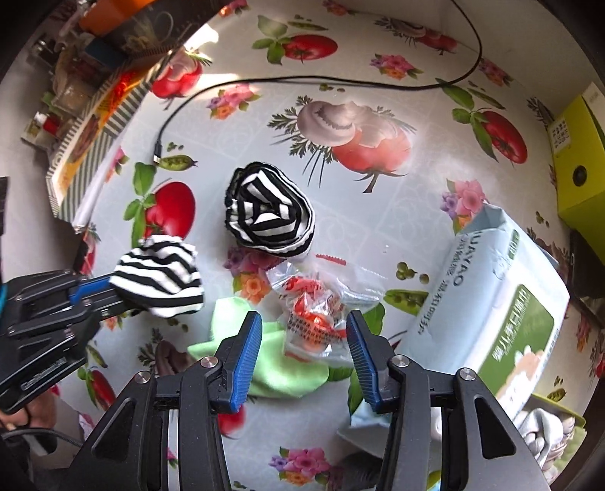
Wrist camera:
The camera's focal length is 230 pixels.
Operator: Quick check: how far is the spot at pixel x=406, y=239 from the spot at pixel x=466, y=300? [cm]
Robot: 6.8 cm
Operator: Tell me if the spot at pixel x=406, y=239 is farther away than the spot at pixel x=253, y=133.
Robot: No
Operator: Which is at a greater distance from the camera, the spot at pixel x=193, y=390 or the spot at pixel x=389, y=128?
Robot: The spot at pixel x=389, y=128
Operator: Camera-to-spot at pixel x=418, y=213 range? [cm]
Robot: 15.4 cm
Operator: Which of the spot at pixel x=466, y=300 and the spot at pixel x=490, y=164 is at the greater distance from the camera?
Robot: The spot at pixel x=490, y=164
